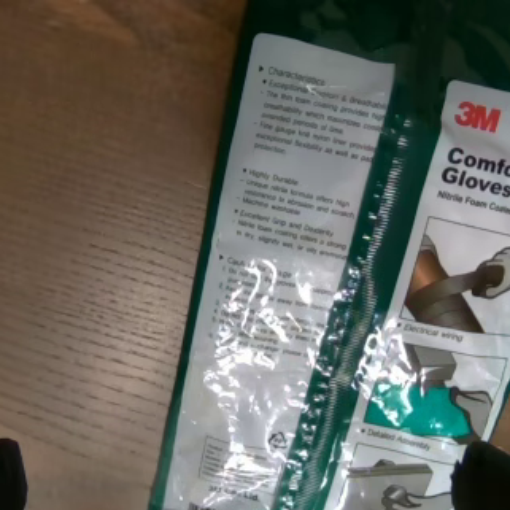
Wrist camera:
To drop the package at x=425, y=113 out of the shot soonest, which way should the camera pan, right or left? Answer: left
Which side of centre, left or right, is the only one the package is absent from? Answer: left
